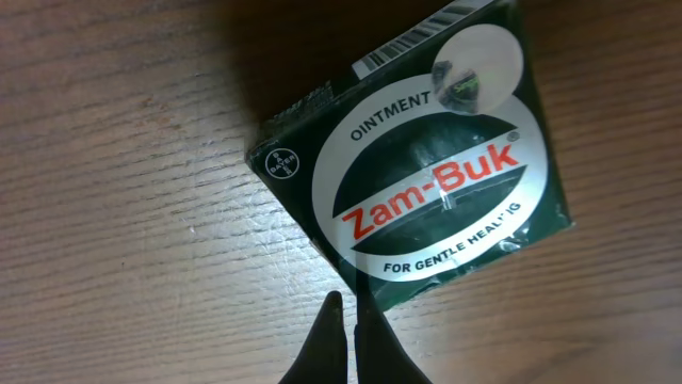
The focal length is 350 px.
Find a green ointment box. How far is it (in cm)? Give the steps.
Pixel: (403, 163)
Endpoints: (292, 216), (538, 101)
Span in pixels = sqrt((538 - 292)**2 + (216 - 101)**2) = 272 px
Physical span ~ 6.2 cm
Depth = focal length * physical span / span in pixels = 350 * 6.2 / 272 = 8.0 cm
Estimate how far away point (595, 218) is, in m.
0.12
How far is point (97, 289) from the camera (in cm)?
12.4
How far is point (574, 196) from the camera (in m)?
0.12
